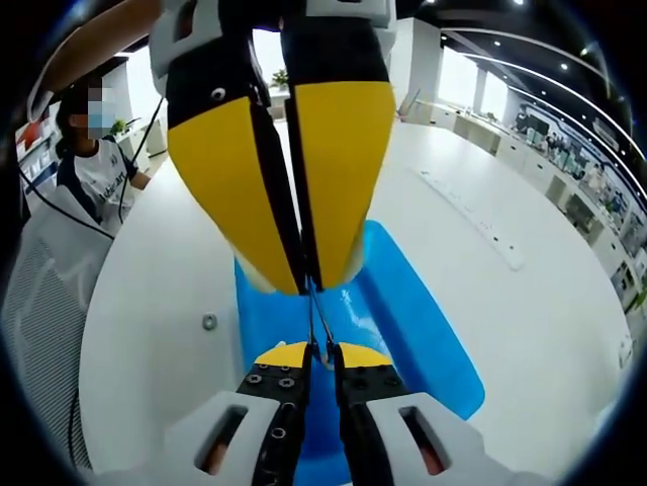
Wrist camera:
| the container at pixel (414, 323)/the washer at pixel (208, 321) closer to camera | The container. |
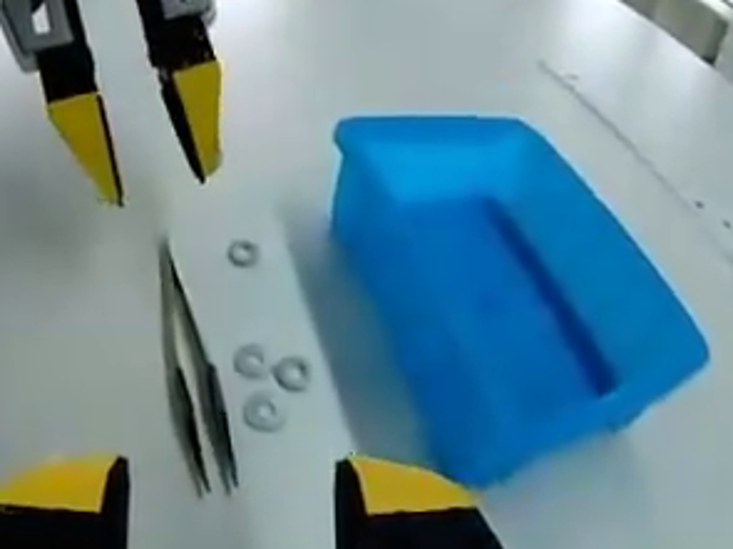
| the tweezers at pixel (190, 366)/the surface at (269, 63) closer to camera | The tweezers at pixel (190, 366). |
